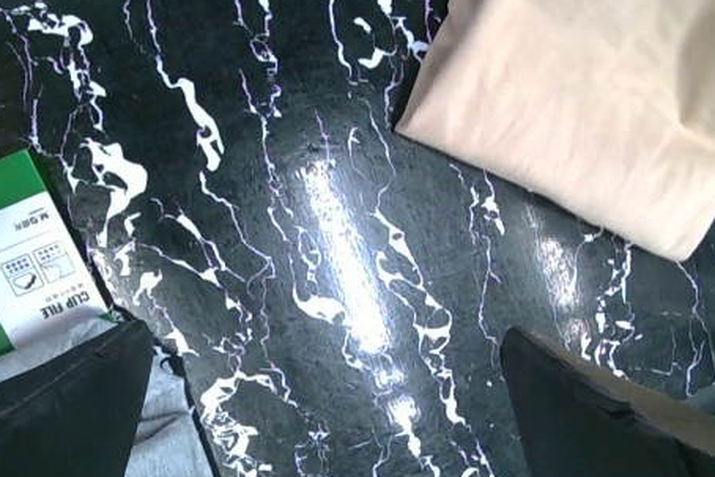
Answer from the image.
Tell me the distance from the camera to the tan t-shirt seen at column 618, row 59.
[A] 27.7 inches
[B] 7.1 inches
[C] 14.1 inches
C
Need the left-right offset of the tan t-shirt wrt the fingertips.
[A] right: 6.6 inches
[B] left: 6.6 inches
A
